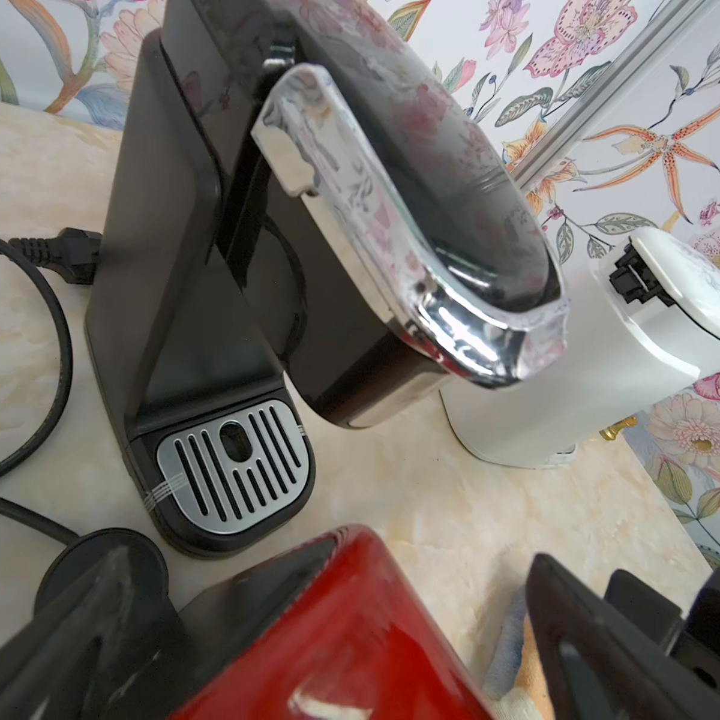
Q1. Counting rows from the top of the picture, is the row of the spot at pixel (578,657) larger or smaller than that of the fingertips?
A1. Larger

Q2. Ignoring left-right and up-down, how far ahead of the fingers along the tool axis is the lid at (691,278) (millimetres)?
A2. 224 mm

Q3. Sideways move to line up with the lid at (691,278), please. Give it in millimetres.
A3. Right: 264 mm

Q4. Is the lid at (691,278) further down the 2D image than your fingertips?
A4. No

